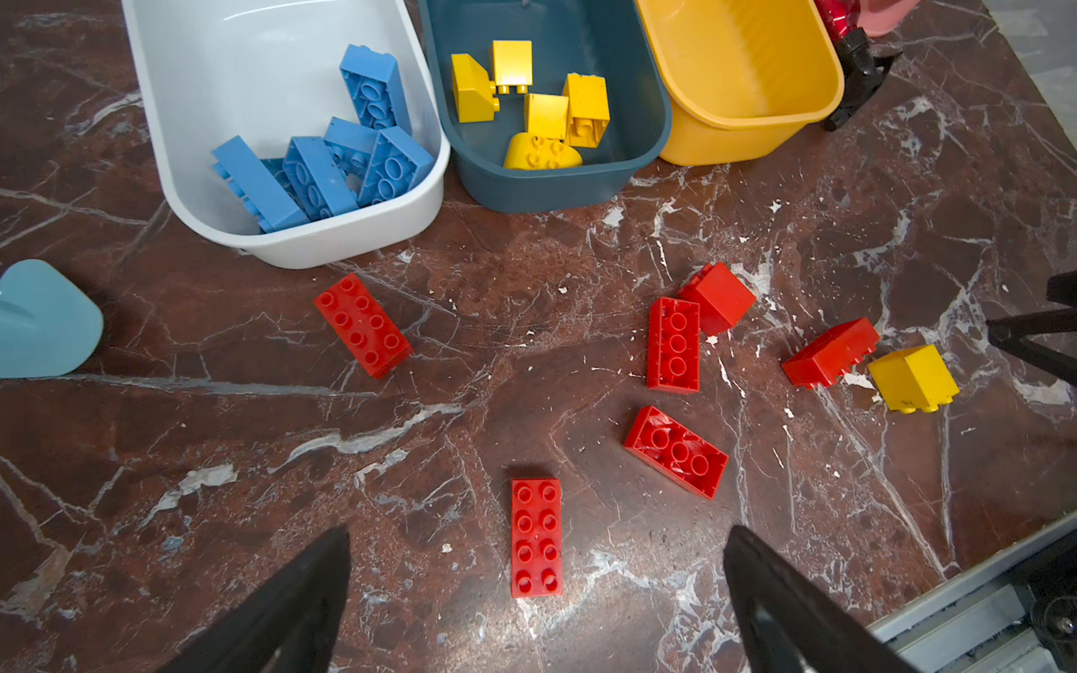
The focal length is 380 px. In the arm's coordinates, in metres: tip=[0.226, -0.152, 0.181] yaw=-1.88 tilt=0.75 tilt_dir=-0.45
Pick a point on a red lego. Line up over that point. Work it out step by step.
Red lego: at (663, 442)
Where the gripper would land: (498, 488)
Error right in the picture ≈ 0.113 m
Error up in the picture ≈ 0.028 m
Picture right, in the arm's axes = (cos(yaw), sin(yaw)) = (cos(-1.88), sin(-1.88)) = (-0.304, -0.953)
Picture up, in the arm's axes = (-sin(yaw), cos(yaw)) = (0.953, -0.304)
Move = error right * picture right + error up * picture up = 0.113 * (-0.304, -0.953) + 0.028 * (0.953, -0.304) = (-0.008, -0.116) m
Goal = tip + move = (0.226, -0.152) + (-0.008, -0.116) = (0.218, -0.268) m
Distance to move = sqrt((-0.008)^2 + (-0.116)^2) = 0.116 m
Already lined up (within 0.02 m)? 0.116 >= 0.02, so no
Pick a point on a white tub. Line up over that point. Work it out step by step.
White tub: at (237, 64)
Where the gripper would land: (498, 488)
Error right in the picture ≈ -0.216 m
Error up in the picture ≈ 0.301 m
Picture right, in the arm's axes = (cos(yaw), sin(yaw)) = (cos(-1.88), sin(-1.88)) = (-0.304, -0.953)
Picture up, in the arm's axes = (-sin(yaw), cos(yaw)) = (0.953, -0.304)
Move = error right * picture right + error up * picture up = -0.216 * (-0.304, -0.953) + 0.301 * (0.953, -0.304) = (0.353, 0.114) m
Goal = tip + move = (0.226, -0.152) + (0.353, 0.114) = (0.579, -0.038) m
Distance to move = sqrt(0.353^2 + 0.114^2) = 0.371 m
Already lined up (within 0.02 m)? 0.371 >= 0.02, so no
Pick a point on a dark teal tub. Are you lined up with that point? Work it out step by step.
Dark teal tub: at (589, 38)
Where the gripper would land: (498, 488)
Error right in the picture ≈ 0.073 m
Error up in the picture ≈ 0.363 m
Picture right, in the arm's axes = (cos(yaw), sin(yaw)) = (cos(-1.88), sin(-1.88)) = (-0.304, -0.953)
Picture up, in the arm's axes = (-sin(yaw), cos(yaw)) = (0.953, -0.304)
Move = error right * picture right + error up * picture up = 0.073 * (-0.304, -0.953) + 0.363 * (0.953, -0.304) = (0.324, -0.180) m
Goal = tip + move = (0.226, -0.152) + (0.324, -0.180) = (0.550, -0.332) m
Distance to move = sqrt(0.324^2 + (-0.180)^2) = 0.371 m
Lined up (within 0.02 m)? 0.371 >= 0.02, so no
